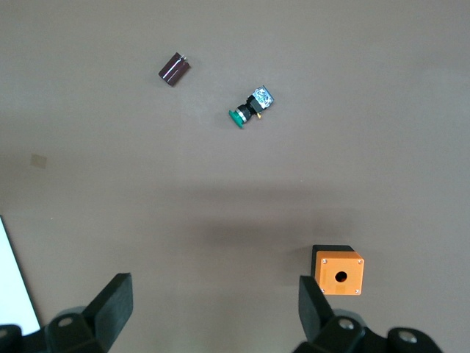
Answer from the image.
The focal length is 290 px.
Prompt: How far to the left or right of where the gripper is pointing is the dark maroon ribbed block near (177,66)? Reply in plain English.
Response: Taken left-right from the claw, the dark maroon ribbed block near (177,66) is located 9.0 cm left.

Prompt: Checking alignment with the orange box near (336,265): does the arm go left or right? Reply in plain English.
Response: To bring the tool in line with the orange box near (336,265), nudge it right.

Prompt: What is the projected distance from the fingertips to the orange box near (336,265) along the approach direction? Reply in plain English.
Response: To be level with the orange box near (336,265), the gripper must still advance 33.2 cm.

